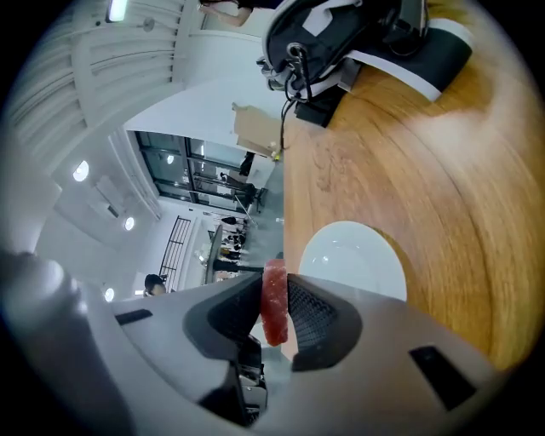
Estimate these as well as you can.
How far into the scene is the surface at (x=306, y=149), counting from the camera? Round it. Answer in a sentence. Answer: The surface at (x=306, y=149) has a depth from the camera of 0.3 metres.
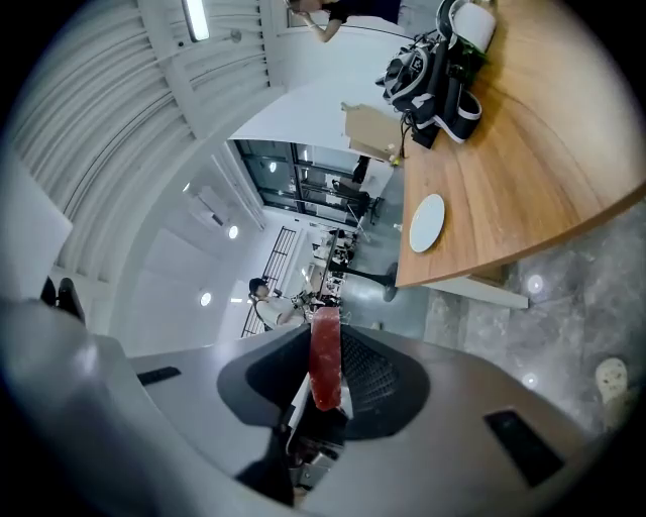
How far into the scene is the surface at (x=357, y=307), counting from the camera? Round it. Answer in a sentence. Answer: The surface at (x=357, y=307) has a depth from the camera of 2.7 metres.
